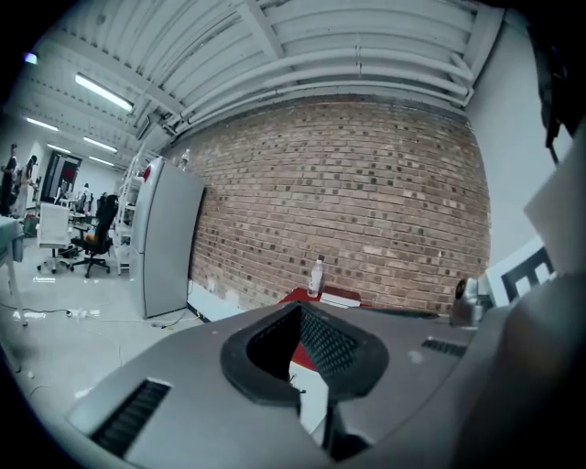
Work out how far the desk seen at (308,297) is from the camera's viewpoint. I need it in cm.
Maybe 76.9 centimeters.
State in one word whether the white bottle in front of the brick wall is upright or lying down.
Upright
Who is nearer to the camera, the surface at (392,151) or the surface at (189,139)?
Should be the surface at (392,151).
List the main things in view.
A gripper, a white bottle, a red surface, a brick wall, a fridge, office chairs, ceiling lights and pipes.
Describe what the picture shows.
A wide-angle view from a grey and black gripper shows a white bottle on a red surface by a brick wall, with a fridge and an office or workshop area to the left.
